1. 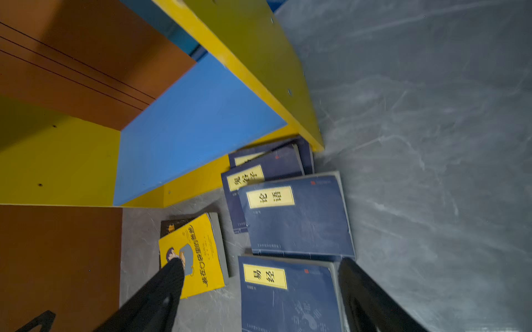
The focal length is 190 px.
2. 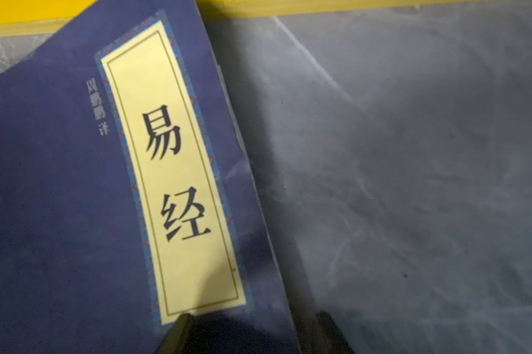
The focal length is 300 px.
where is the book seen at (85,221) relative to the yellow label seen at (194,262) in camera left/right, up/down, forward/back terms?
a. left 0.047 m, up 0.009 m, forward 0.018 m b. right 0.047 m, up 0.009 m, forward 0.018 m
a.
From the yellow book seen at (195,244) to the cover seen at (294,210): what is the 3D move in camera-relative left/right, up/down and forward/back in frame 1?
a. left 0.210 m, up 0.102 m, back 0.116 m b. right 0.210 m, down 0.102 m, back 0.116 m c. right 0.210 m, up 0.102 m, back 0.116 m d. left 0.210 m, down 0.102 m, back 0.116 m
c.
